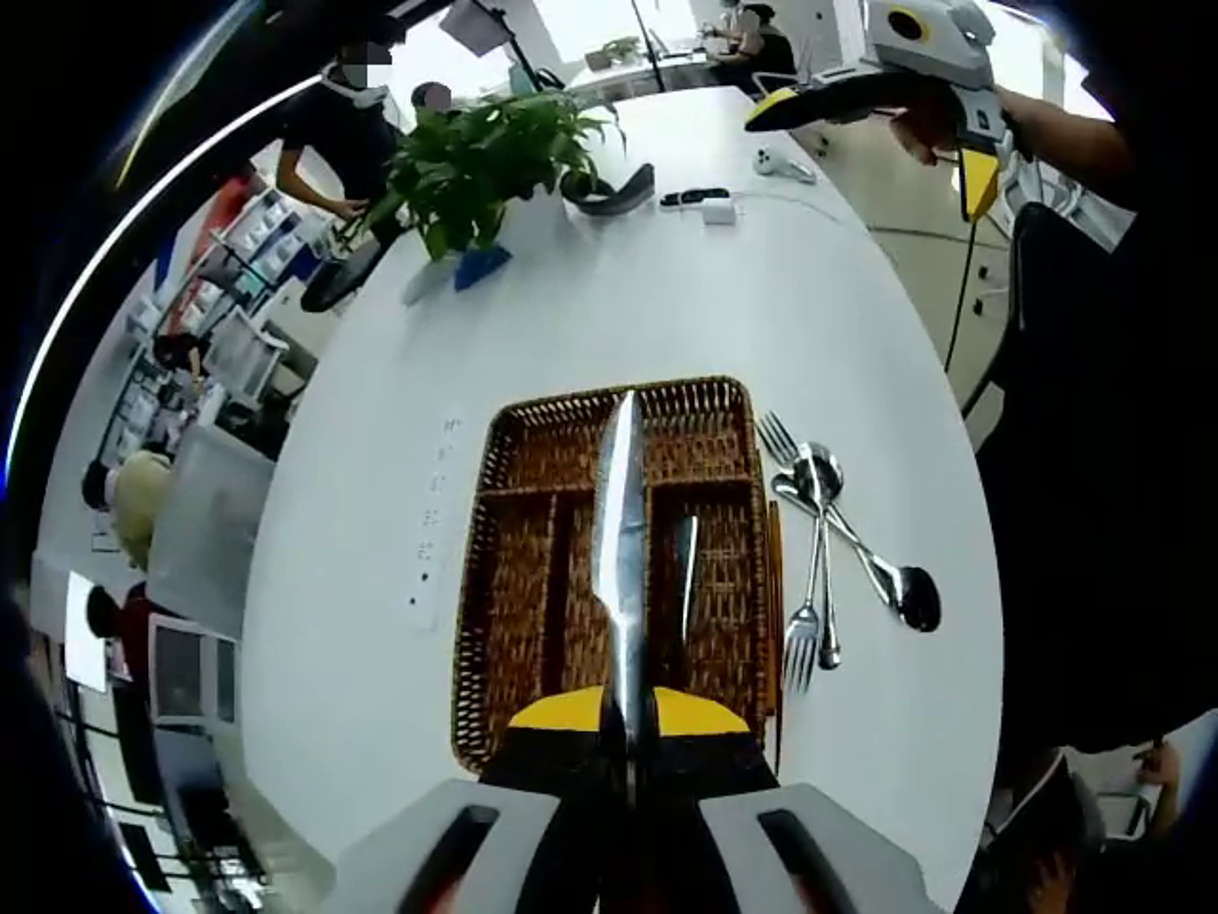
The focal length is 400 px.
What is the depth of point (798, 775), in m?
0.241
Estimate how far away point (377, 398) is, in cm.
56.9
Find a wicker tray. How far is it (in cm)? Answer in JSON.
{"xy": [708, 446], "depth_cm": 36.8}
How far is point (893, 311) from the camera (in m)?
0.372
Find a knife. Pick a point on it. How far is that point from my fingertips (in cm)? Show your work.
Where the fingertips would meet: at (622, 647), depth ≈ 12.4 cm
Knife: at (619, 513), depth ≈ 12.9 cm
Ahead = object depth - fingertip depth = 12.9 - 12.4 = 0.5 cm
Right of the fingertips ≈ -0.1 cm
Down from the fingertips ≈ -4.4 cm
Total distance = √(ahead² + right² + down²) = √(0.5² + (-0.1)² + (-4.4)²) = 4.4 cm
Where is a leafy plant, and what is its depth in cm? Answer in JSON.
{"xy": [432, 176], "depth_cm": 37.3}
